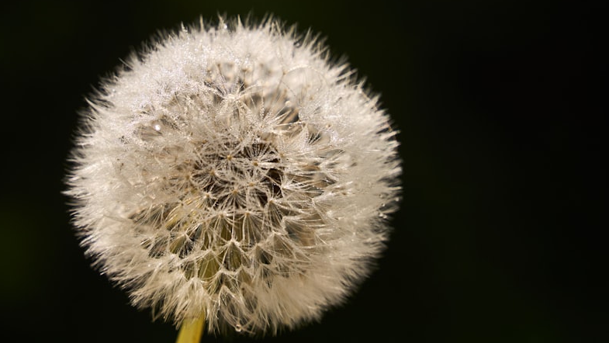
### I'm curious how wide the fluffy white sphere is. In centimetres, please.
4.3

